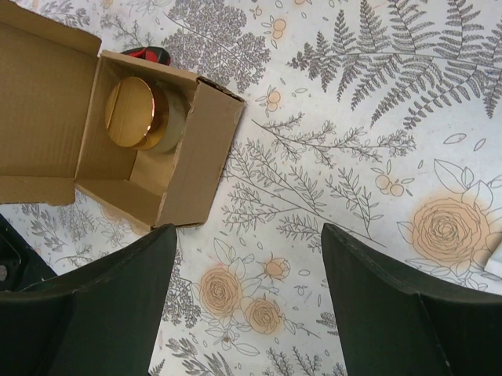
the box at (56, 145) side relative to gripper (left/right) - Left.
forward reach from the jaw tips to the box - 9.8 cm.
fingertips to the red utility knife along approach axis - 19.5 cm.
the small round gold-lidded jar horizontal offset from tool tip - 7.7 cm to the left.
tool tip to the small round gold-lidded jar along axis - 10.8 cm.
